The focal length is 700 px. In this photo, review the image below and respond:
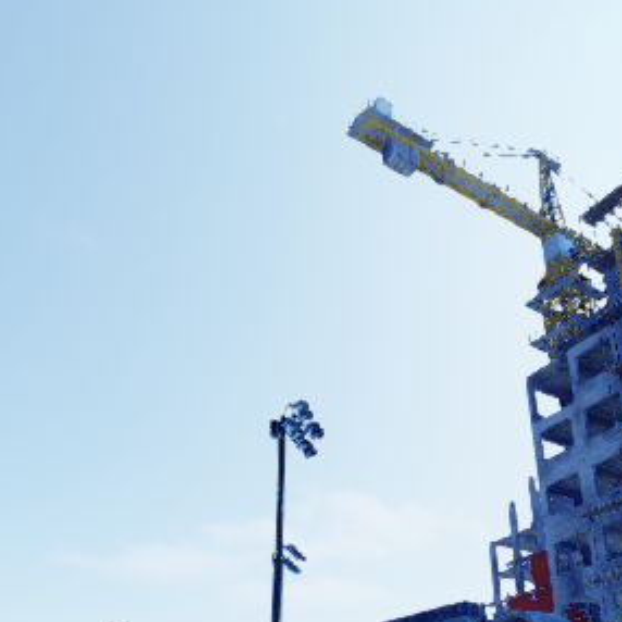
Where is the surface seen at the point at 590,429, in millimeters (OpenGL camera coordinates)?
(19801, -8381, -46403)

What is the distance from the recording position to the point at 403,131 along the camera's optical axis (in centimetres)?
6237

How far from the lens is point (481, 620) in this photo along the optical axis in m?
19.5

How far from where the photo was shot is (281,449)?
26282mm

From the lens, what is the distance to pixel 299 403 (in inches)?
1014

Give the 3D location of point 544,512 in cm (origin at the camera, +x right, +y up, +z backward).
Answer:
(1545, -1327, -4270)

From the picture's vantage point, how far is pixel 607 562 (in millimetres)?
36920

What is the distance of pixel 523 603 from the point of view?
68.5 m

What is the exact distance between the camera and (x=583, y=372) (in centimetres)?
4793

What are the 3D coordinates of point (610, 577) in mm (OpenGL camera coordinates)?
(17053, -15106, -35620)

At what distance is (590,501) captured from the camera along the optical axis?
39.7 metres

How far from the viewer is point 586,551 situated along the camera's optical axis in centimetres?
4288
